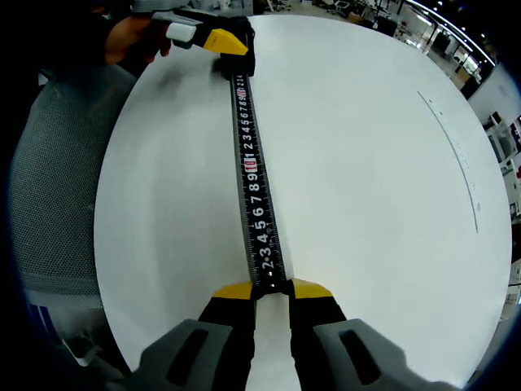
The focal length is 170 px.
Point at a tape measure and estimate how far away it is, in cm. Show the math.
Pixel: (257, 215)
Edges: (238, 187), (268, 182)
Span in the image = √((268 − 238)² + (187 − 182)²) = 30 px
Actual span ≈ 2.4 cm
Distance = focal length × actual span / span in the image = 170 × 2.4 / 30 = 13.6 cm
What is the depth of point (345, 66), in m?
0.20
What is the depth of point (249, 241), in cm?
11.9
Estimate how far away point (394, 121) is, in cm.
17.1
